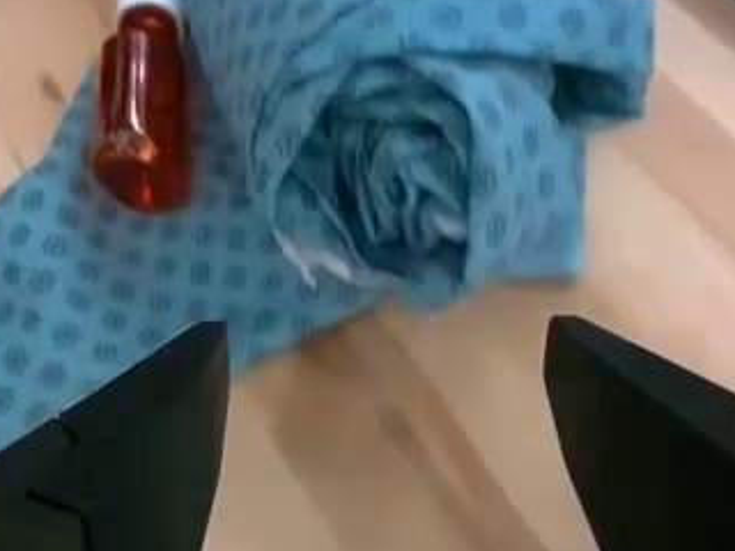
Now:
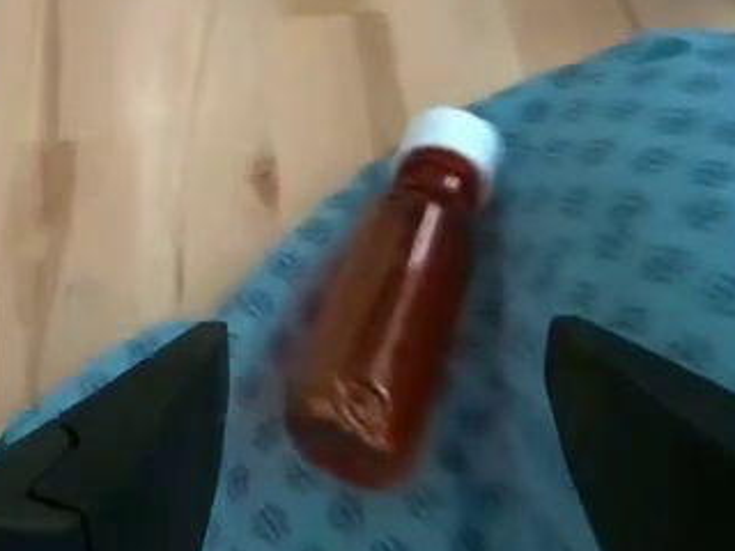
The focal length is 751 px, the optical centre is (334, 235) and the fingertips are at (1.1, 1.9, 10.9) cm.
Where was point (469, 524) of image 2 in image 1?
[237, 194]
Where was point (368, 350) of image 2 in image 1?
[126, 117]
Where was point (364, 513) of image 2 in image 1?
[179, 223]
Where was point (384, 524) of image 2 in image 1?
[193, 221]
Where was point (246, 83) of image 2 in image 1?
[10, 38]
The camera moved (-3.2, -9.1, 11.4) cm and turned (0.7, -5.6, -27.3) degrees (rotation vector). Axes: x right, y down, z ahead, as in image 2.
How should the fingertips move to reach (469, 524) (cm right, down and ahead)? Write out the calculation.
In image 1: (237, 194)
Lens distortion: small
Without the rotation = (237, 194) rotated by (-0.7, 5.6, 27.3) degrees = (335, 181)
Disparity in y = 181 − 524 = -343 px
Pixels from centre = 181 − 235 = -54 px
Depth = (focal length × move down − pixels from centre × move ahead) ÷ disparity = (751 × (-9.1) − (-54) × 11.4) ÷ (-343) = (-6834.1 − (-615.6)) ÷ (-343) = -6218.5 ÷ (-343) = 18.1 cm
Right of the camera = (x − centre x) × depth ÷ focal length = (469 − 334) × 18.1 ÷ 751 = 3.3 cm
Down from the camera = (y − centre y) × depth ÷ focal length = (524 − 235) × 18.1 ÷ 751 = 7.0 cm
Offset = (right, down, depth) − fingertips = (3.3, 7.0, 18.1) − (1.1, 1.9, 10.9) = (2.2, 5.1, 7.2) cm
Between the fingers? no
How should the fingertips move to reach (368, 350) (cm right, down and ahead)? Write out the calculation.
In image 1: (126, 117)
Lens distortion: small
Without the rotation = (126, 117) rotated by (-0.7, 5.6, 27.3) degrees = (274, 64)
Disparity in y = 64 − 350 = -286 px
Pixels from centre = 64 − 235 = -171 px
Depth = (focal length × move down − pixels from centre × move ahead) ÷ disparity = (751 × (-9.1) − (-171) × 11.4) ÷ (-286) = (-6834.1 − (-1949.4)) ÷ (-286) = -4884.7 ÷ (-286) = 17.1 cm
Right of the camera = (x − centre x) × depth ÷ focal length = (368 − 334) × 17.1 ÷ 751 = 0.8 cm
Down from the camera = (y − centre y) × depth ÷ focal length = (350 − 235) × 17.1 ÷ 751 = 2.6 cm
Offset = (right, down, depth) − fingertips = (0.8, 2.6, 17.1) − (1.1, 1.9, 10.9) = (-0.3, 0.7, 6.2) cm
Between the fingers? no
